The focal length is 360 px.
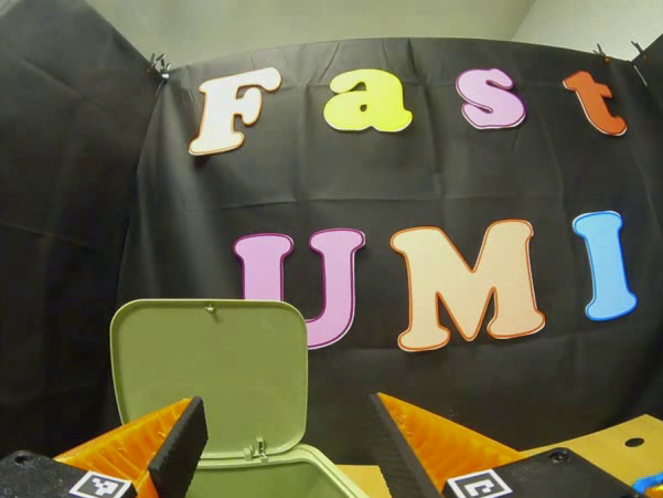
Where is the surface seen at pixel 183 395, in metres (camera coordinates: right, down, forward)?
(-0.138, 0.163, 0.288)

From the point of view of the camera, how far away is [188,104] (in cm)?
90.9

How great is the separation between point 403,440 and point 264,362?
243 mm

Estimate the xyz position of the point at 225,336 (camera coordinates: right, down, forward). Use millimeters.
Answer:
(-98, 95, 310)

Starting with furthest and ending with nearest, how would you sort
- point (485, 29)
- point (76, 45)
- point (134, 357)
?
point (485, 29), point (76, 45), point (134, 357)

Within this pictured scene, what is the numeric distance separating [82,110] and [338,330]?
834mm

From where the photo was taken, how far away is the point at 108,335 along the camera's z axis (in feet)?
2.380

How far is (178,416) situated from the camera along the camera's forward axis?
0.117 m

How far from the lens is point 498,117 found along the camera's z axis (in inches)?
30.80

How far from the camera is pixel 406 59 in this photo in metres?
0.862

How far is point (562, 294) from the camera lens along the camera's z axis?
678 mm

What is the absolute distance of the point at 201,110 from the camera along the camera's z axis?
0.897 meters

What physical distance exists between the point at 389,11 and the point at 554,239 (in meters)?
1.688

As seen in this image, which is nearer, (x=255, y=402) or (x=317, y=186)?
(x=255, y=402)

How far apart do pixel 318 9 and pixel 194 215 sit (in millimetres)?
1492

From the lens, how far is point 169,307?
0.291 meters

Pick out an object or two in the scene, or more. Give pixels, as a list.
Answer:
- blue paper [648,483]

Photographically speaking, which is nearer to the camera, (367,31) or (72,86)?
(72,86)
